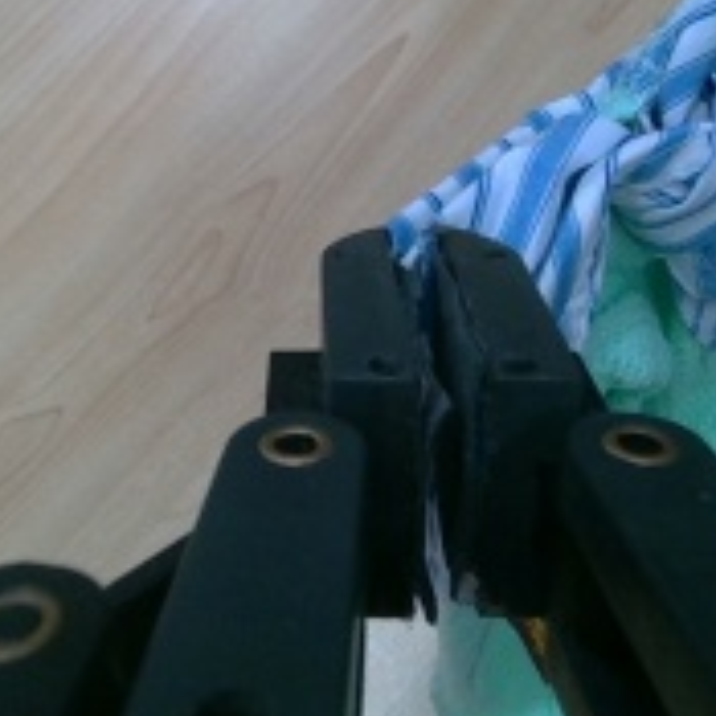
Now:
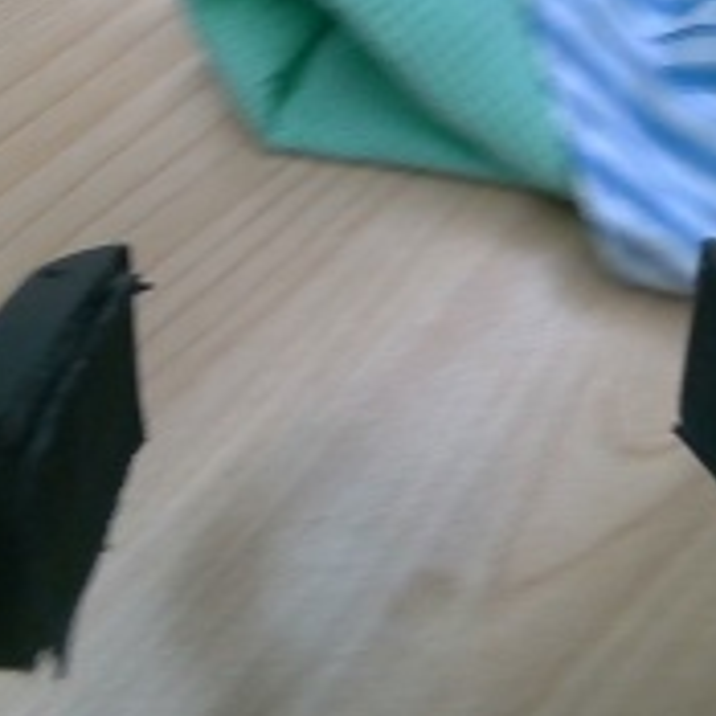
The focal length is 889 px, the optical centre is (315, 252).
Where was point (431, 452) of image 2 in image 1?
out of view
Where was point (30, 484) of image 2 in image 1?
on the gripper
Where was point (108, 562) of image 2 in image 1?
out of view
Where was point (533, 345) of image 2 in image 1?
out of view
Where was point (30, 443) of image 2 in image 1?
on the gripper
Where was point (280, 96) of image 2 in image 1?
out of view
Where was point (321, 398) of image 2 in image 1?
out of view
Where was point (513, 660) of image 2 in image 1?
out of view
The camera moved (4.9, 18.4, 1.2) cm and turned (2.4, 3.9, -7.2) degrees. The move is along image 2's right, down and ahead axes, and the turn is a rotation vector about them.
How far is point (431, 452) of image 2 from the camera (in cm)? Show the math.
Match in image 1: out of view, so can't triangulate
Depth ≈ 13.5 cm
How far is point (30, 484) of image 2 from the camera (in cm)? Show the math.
Match in image 1: it moves with the camera, so can't triangulate
Depth ≈ 6.7 cm
